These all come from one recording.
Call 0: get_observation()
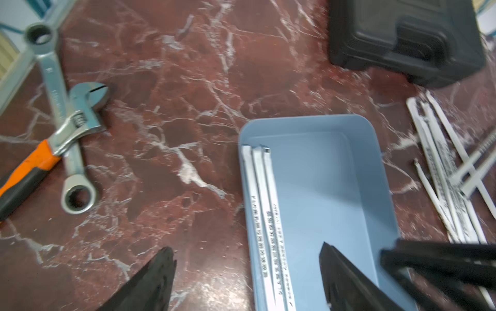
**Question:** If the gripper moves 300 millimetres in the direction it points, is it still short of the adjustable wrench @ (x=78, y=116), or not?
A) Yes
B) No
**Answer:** B

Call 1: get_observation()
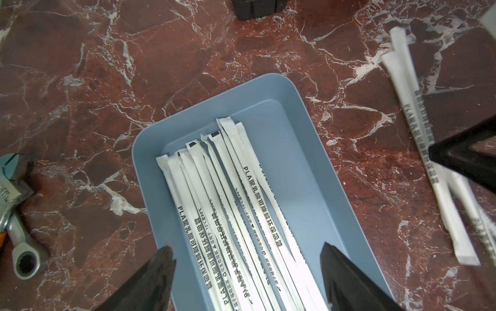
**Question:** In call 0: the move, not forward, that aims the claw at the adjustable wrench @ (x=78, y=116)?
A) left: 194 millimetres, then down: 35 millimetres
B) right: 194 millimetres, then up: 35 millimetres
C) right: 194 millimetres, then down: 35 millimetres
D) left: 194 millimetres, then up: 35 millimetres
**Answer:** D

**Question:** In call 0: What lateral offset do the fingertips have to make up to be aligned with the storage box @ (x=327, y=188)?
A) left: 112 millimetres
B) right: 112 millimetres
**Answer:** B

